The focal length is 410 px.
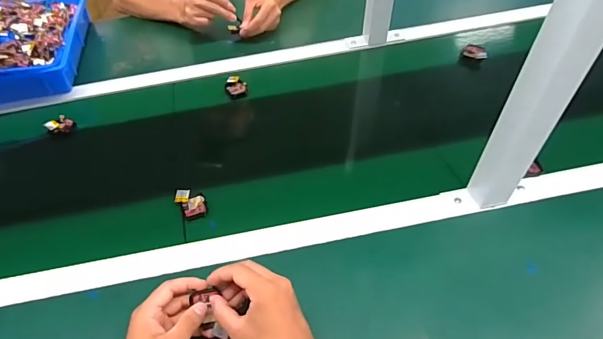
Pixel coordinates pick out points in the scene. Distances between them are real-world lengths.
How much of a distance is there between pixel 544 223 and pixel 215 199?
1.435 feet

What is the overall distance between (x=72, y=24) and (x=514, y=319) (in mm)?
941

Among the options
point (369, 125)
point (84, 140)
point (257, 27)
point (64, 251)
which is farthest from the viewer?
point (369, 125)

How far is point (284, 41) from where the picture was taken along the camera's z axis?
38.06 inches

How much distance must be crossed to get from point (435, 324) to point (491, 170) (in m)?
0.211

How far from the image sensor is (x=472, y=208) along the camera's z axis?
58.0 cm

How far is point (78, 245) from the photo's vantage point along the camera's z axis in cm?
66.3

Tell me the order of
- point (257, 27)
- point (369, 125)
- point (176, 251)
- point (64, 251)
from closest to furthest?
point (176, 251) < point (64, 251) < point (257, 27) < point (369, 125)

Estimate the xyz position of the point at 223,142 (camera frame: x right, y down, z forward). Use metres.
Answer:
(-0.239, -0.080, 1.210)

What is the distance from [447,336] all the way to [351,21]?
0.766 m

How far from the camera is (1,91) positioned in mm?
725

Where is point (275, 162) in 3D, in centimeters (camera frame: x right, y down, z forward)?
(-7.9, -2.0, 117.7)

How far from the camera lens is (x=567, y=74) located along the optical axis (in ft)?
1.433

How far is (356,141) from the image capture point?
1.062m

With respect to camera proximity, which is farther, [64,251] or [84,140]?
[84,140]

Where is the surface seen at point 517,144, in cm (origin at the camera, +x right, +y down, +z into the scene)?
(24.9, -2.8, 50.9)

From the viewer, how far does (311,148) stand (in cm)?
113.0

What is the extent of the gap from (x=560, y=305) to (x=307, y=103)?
0.723 meters

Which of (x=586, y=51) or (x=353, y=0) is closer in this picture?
(x=586, y=51)

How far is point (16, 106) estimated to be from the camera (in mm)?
761

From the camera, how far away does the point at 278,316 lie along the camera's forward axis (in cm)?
38.1

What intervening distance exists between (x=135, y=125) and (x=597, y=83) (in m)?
1.291

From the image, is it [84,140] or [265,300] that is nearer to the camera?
[265,300]
